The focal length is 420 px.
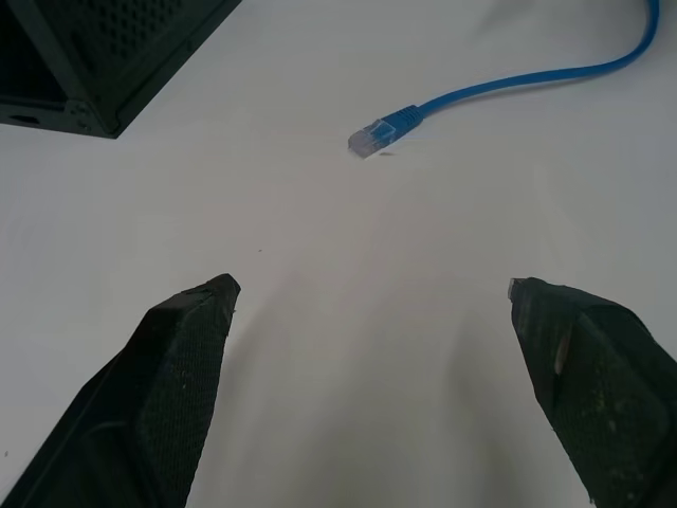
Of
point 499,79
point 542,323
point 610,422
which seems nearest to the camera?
point 610,422

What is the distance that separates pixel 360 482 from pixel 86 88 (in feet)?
0.698

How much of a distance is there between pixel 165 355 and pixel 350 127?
0.171m

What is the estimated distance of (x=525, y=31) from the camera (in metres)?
0.250

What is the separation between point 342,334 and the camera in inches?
5.69

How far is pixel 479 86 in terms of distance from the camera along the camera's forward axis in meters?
0.219

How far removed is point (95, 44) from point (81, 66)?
0.051 ft

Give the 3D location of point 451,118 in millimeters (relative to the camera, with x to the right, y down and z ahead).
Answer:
(57, -71, 210)

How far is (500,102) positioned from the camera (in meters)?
0.213

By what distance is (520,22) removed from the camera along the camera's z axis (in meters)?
0.257

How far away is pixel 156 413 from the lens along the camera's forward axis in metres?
0.062

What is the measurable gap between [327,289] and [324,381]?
0.120 ft

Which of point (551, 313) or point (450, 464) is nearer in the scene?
point (551, 313)

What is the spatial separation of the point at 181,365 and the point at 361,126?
6.65 inches

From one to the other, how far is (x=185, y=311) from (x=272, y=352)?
68 millimetres

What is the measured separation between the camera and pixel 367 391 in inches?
5.11

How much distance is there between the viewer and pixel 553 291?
8.3 centimetres

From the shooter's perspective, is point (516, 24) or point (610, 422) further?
point (516, 24)

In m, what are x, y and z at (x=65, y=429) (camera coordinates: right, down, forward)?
(-0.038, 0.024, 0.057)

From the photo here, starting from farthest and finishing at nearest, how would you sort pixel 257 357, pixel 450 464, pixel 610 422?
1. pixel 257 357
2. pixel 450 464
3. pixel 610 422

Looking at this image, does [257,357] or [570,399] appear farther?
[257,357]

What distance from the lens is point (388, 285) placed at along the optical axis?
6.14 inches

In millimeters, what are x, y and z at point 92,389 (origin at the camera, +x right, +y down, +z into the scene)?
(-36, 20, 61)
